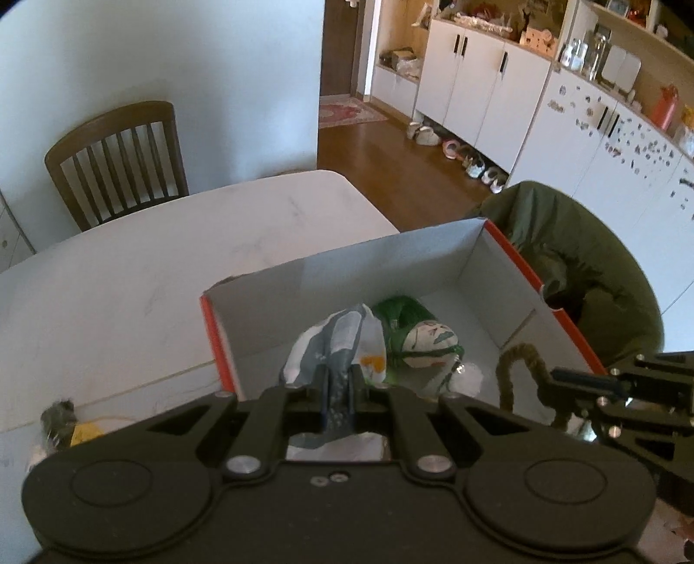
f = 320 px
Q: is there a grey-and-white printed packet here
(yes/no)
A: yes
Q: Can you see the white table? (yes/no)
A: yes
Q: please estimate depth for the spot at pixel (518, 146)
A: 156.0 cm
